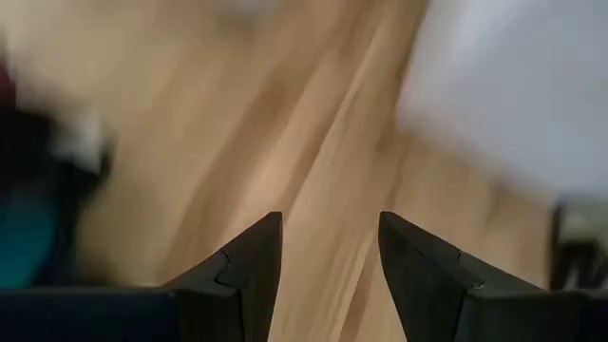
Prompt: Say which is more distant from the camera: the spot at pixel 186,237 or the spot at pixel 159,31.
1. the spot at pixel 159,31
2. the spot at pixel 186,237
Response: 1

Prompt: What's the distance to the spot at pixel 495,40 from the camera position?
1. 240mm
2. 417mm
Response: 1

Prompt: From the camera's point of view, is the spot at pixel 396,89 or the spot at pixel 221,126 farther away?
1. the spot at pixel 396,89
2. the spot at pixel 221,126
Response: 1

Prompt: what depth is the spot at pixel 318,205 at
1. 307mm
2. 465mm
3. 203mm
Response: 1

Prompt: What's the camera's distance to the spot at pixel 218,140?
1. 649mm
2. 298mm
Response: 2

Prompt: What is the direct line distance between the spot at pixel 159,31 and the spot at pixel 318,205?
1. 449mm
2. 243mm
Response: 2

